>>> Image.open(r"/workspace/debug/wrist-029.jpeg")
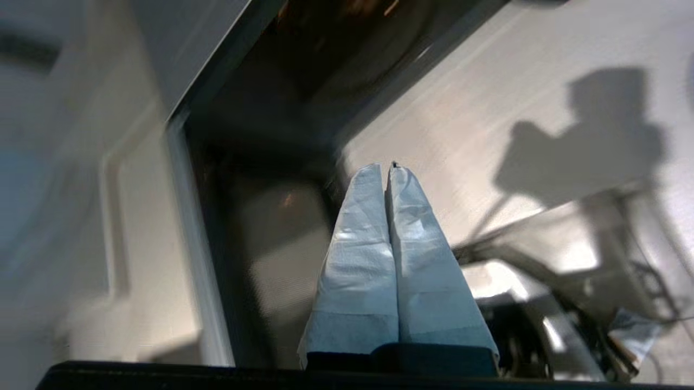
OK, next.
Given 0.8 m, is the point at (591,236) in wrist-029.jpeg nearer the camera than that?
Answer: yes
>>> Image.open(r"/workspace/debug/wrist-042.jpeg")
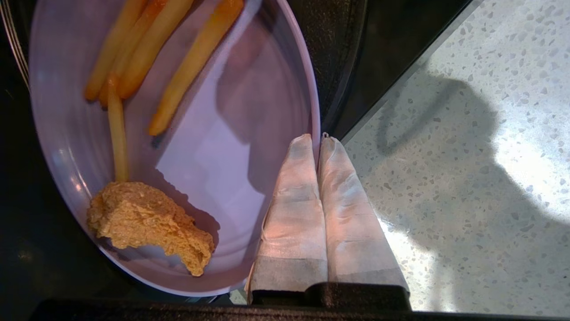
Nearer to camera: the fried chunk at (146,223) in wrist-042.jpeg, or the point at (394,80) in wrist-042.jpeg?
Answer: the point at (394,80) in wrist-042.jpeg
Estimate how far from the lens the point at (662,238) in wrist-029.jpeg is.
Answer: 0.33 m
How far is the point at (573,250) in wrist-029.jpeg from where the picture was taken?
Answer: 0.38 m
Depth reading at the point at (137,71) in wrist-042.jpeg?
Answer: 0.18 m
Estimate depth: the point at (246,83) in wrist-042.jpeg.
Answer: 0.16 m
